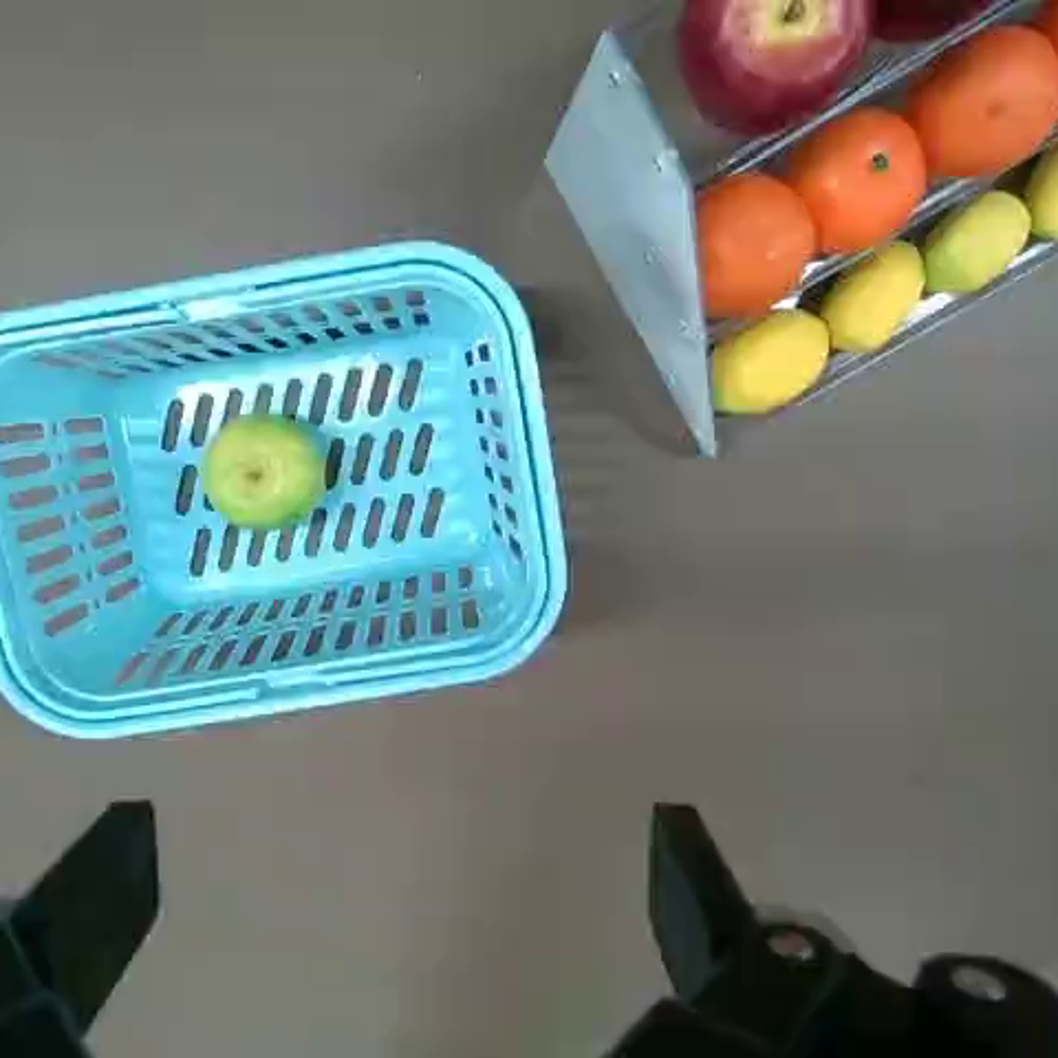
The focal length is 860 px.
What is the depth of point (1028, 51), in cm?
42.9
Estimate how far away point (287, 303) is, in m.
0.45
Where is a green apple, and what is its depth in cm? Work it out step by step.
Location: (265, 472)
Endpoints: (201, 473), (325, 473)
Span in pixels = 325 − 201 = 124 px
Real span ≈ 8.2 cm
Depth = focal length × real span / span in pixels = 860 × 8.2 / 124 = 56.9 cm
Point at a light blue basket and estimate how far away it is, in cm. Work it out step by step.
Location: (219, 289)
Endpoints: (209, 276), (282, 713)
Span in pixels = √((282 − 209)² + (713 − 276)²) = 443 px
Real span ≈ 23.3 cm
Depth = focal length × real span / span in pixels = 860 × 23.3 / 443 = 45.2 cm
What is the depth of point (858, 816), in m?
0.68
